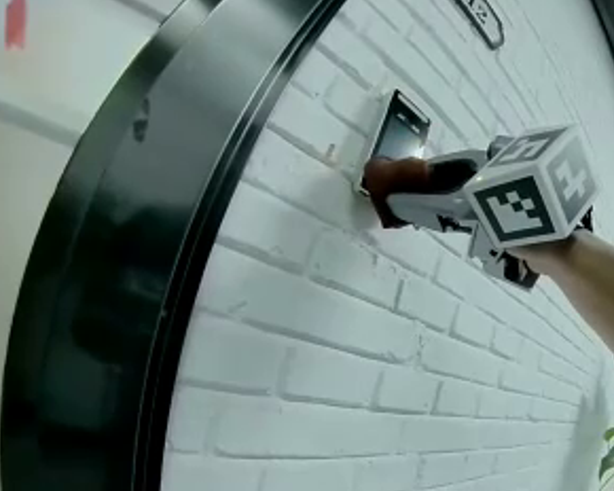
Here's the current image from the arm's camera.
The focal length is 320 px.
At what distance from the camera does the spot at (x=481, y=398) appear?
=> The spot at (x=481, y=398) sits about 46.7 centimeters away.
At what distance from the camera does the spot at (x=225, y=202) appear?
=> The spot at (x=225, y=202) sits about 31.8 centimeters away.
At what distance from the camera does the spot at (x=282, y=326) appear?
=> The spot at (x=282, y=326) sits about 33.4 centimeters away.
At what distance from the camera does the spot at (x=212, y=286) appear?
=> The spot at (x=212, y=286) sits about 31.2 centimeters away.
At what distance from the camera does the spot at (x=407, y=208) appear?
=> The spot at (x=407, y=208) sits about 32.4 centimeters away.
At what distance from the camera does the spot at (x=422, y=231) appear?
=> The spot at (x=422, y=231) sits about 44.1 centimeters away.
